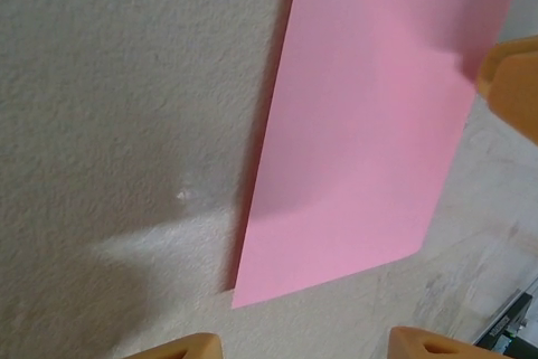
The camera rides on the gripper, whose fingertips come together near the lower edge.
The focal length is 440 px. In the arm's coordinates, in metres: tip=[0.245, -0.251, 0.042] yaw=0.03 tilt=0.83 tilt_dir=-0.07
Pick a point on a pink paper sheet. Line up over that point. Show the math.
Pink paper sheet: pixel (399, 7)
Spot straight below the gripper: (219, 285)
Error right in the picture ≈ 0.066 m
Error up in the picture ≈ 0.060 m
Picture right, in the arm's axes = (cos(yaw), sin(yaw)) = (cos(0.03), sin(0.03)) = (1.000, 0.030)
Picture up, in the arm's axes = (-sin(yaw), cos(yaw)) = (-0.030, 1.000)
Move = error right × picture right + error up × picture up = 0.066 × (1.000, 0.030) + 0.060 × (-0.030, 1.000) = (0.064, 0.062) m
Target = tip + move = (0.245, -0.251) + (0.064, 0.062) = (0.309, -0.189) m
Distance to move = √(0.064² + 0.062²) = 0.089 m
Lined up before moving (within 0.02 m)? 0.089 ≥ 0.02, so no
